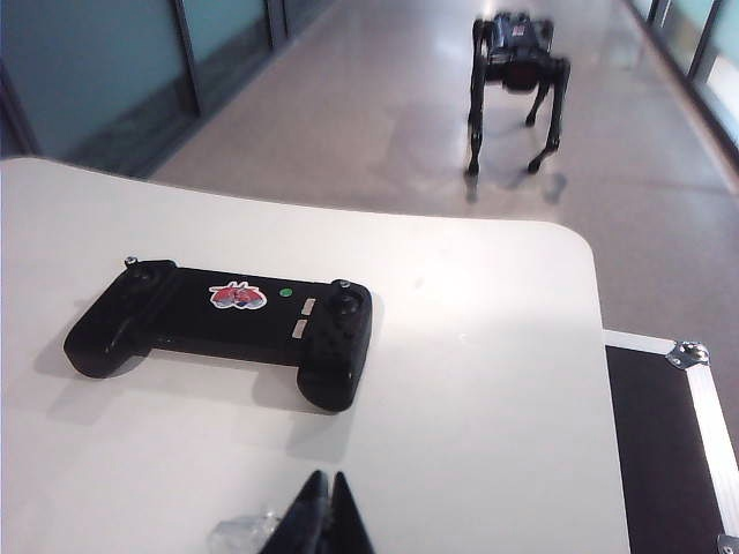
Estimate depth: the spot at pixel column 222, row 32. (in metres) 2.45
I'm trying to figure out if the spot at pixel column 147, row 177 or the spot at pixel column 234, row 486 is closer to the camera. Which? spot at pixel column 234, row 486
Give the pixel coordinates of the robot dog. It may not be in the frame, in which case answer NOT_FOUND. column 516, row 69
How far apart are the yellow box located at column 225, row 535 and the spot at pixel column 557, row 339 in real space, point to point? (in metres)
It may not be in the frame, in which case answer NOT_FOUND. NOT_FOUND
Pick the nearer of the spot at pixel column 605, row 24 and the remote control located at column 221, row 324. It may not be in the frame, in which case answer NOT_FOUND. remote control located at column 221, row 324
